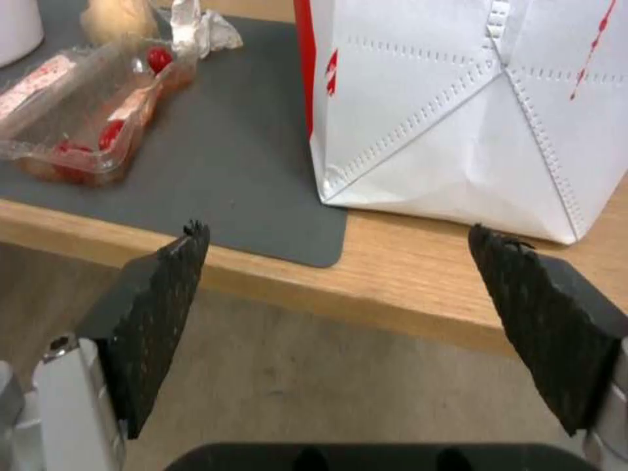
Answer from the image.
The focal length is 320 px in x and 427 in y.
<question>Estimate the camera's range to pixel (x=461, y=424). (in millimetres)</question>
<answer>About 825 millimetres.</answer>
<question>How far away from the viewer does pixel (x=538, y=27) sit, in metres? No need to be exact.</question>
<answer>About 0.17 metres.</answer>
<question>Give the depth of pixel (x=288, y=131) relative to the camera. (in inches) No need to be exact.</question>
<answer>About 13 inches.</answer>
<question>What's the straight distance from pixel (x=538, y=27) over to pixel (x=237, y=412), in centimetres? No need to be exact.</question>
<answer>About 84 centimetres.</answer>
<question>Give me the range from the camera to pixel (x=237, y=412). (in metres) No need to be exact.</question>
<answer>About 0.82 metres.</answer>
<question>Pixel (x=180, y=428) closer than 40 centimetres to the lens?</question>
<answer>No.</answer>
